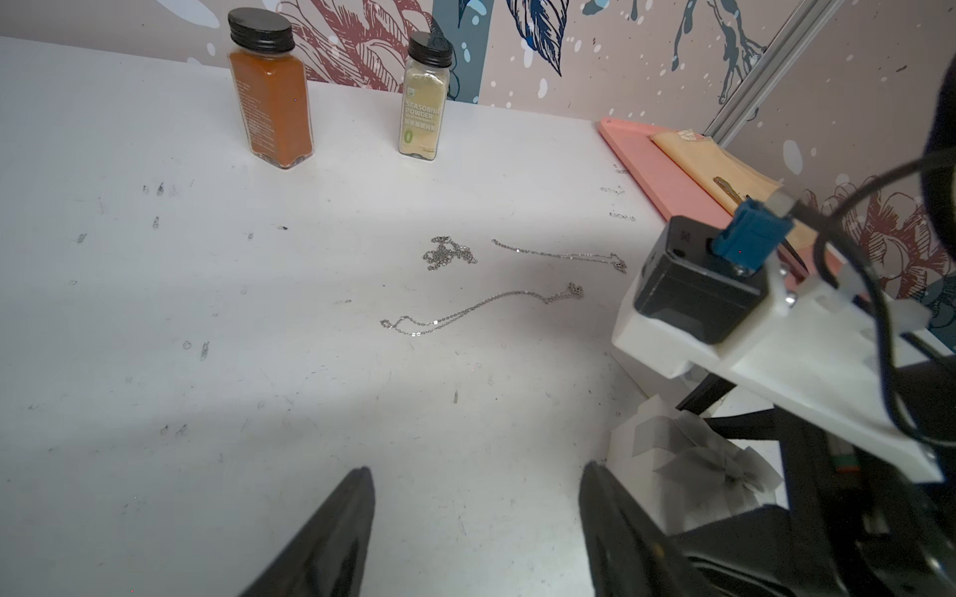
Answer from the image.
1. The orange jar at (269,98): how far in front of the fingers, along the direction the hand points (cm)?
24.6 cm
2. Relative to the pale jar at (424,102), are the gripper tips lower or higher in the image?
lower
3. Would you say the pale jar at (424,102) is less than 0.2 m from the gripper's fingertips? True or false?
false
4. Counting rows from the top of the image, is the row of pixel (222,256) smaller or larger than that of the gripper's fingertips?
smaller
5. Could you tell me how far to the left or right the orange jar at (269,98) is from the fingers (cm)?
16.7 cm to the left
